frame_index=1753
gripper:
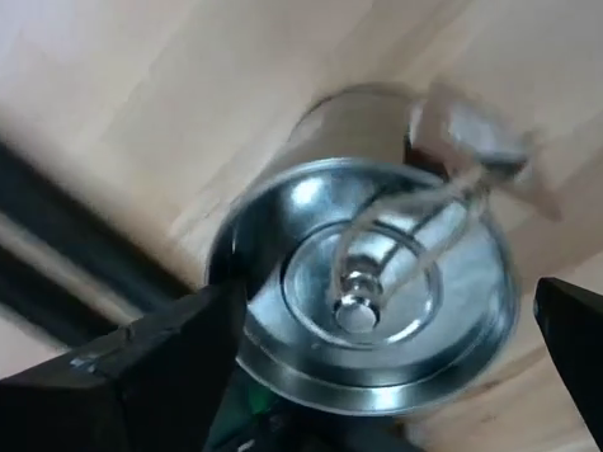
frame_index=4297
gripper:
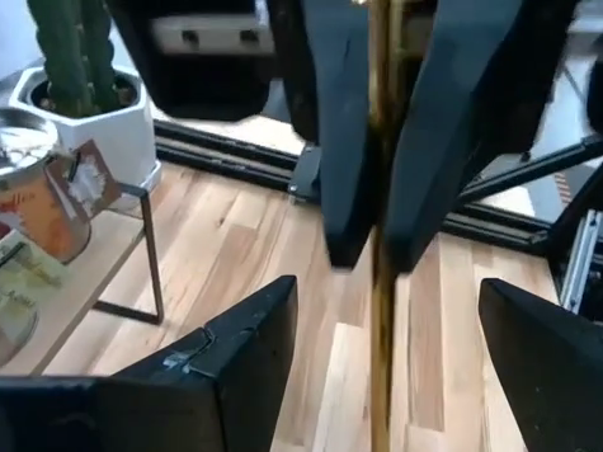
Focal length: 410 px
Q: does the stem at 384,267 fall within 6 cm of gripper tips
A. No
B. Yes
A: B
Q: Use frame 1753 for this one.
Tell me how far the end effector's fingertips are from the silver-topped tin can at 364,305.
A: 1.4 cm
